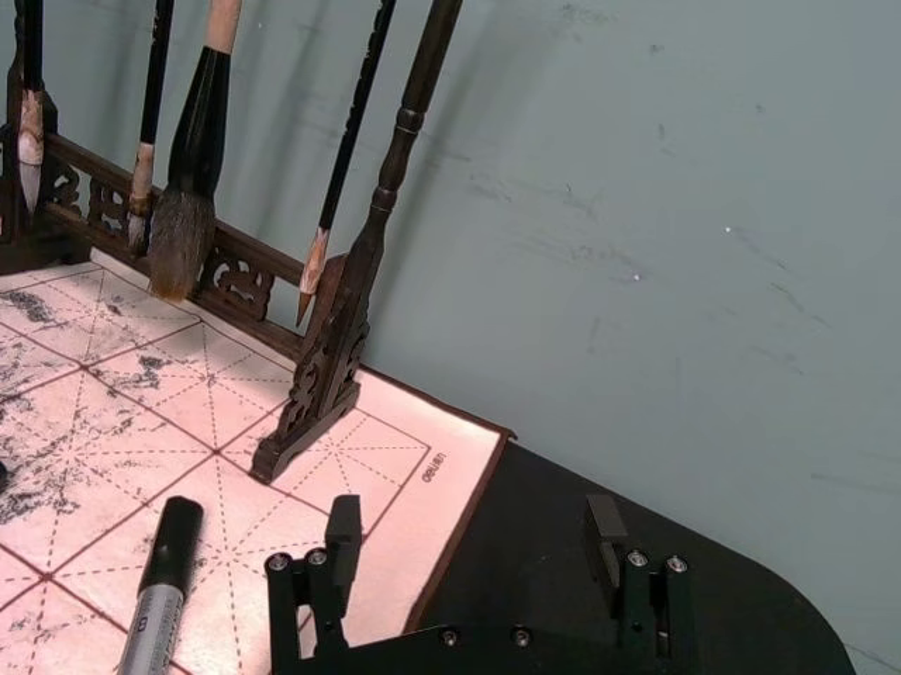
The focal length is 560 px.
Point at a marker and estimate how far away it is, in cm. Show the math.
Location: (171, 561)
Edges: (140, 583), (186, 594)
Span in the image = sqrt((186 - 140)**2 + (594 - 583)**2) = 47 px
True span ~ 1.9 cm
Depth = focal length * true span / span in the image = 560 * 1.9 / 47 = 22.6 cm
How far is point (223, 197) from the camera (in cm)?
44.7
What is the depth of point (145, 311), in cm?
41.3
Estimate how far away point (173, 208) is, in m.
0.300
